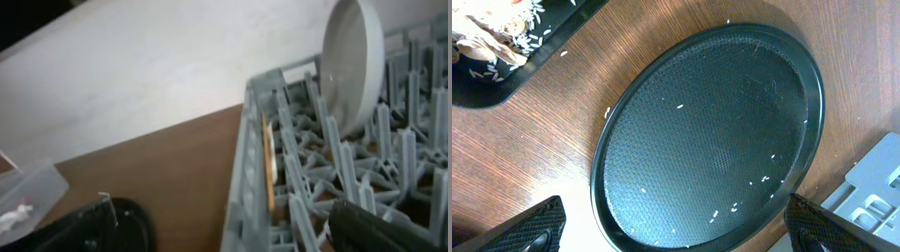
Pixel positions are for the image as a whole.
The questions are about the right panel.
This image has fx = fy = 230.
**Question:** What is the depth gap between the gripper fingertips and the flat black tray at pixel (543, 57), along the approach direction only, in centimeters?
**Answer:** Roughly 11.3 centimeters.

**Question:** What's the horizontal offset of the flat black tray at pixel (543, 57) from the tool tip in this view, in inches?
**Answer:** Left 4.1 inches.

